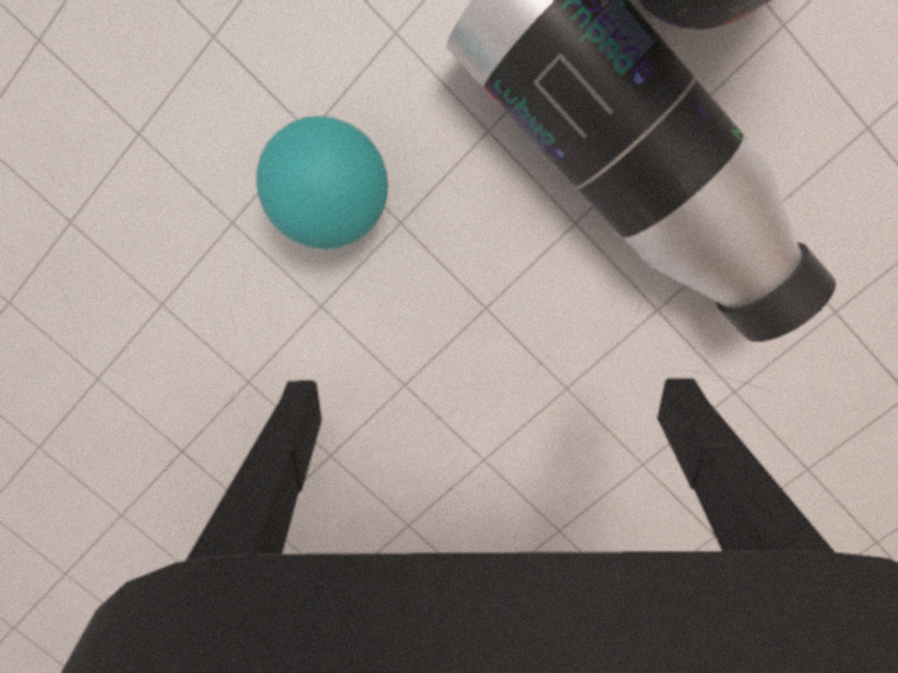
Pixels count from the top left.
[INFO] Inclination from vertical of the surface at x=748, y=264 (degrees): 69 degrees
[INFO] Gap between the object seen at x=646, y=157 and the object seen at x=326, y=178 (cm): 3.4 cm
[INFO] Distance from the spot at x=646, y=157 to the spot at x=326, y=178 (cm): 8.6 cm
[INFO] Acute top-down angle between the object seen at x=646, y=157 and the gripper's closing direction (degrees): 45 degrees
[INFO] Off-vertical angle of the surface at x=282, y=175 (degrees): 69 degrees
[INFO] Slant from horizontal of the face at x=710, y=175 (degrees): 10 degrees
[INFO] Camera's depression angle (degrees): 74 degrees
